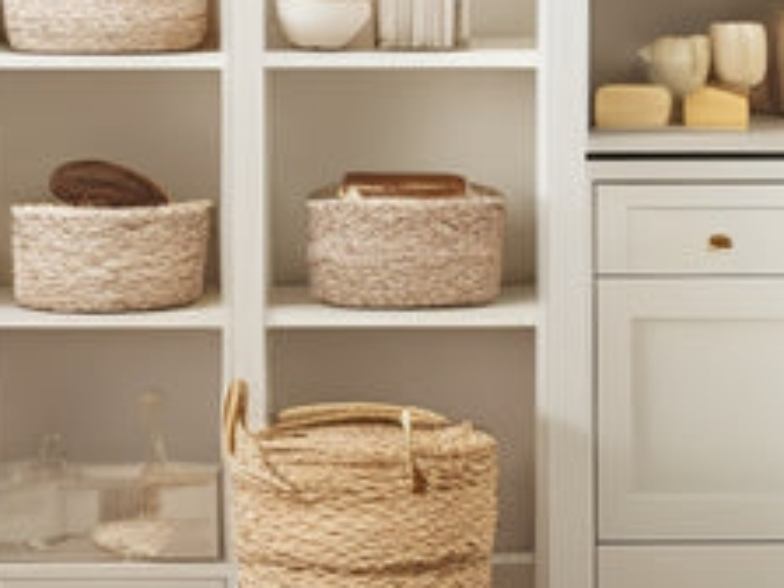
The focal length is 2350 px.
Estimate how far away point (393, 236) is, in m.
3.69
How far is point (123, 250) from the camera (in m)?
3.68
